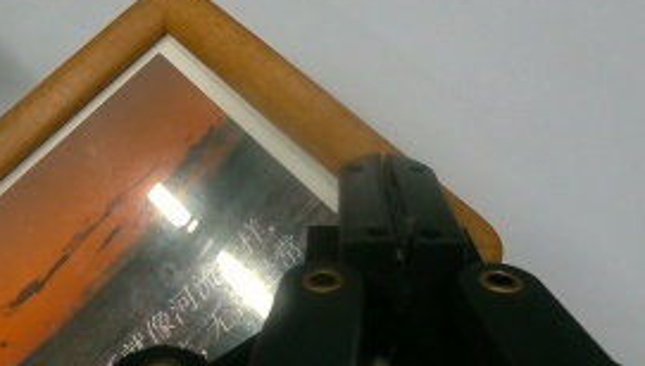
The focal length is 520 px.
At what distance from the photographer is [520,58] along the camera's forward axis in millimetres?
216

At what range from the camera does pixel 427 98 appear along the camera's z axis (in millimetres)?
204

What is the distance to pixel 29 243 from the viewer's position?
0.128 m

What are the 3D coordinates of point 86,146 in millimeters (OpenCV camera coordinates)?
(-61, -10, 135)

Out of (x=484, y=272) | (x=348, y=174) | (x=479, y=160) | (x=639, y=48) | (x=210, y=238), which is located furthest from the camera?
(x=639, y=48)

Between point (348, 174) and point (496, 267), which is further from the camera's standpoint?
point (348, 174)

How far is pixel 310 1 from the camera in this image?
9.24 inches

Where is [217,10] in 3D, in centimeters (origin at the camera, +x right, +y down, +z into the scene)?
(-2.8, -4.7, 14.0)

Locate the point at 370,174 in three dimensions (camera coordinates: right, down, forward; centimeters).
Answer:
(0.9, -0.2, 9.5)

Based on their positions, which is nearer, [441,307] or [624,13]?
[441,307]

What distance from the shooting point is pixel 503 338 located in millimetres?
60

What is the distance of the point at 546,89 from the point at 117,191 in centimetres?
16.7

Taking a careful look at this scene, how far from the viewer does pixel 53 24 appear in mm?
225

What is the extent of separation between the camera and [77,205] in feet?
0.424

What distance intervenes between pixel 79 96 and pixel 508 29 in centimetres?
17.7

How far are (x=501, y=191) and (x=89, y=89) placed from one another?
0.446 ft

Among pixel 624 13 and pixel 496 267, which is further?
pixel 624 13

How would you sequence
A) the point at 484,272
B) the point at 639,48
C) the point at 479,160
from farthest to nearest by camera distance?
the point at 639,48
the point at 479,160
the point at 484,272

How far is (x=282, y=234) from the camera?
4.61 inches

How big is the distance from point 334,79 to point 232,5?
64 mm

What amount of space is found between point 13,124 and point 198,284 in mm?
69

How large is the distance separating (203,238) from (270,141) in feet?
0.092

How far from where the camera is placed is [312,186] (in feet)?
0.393
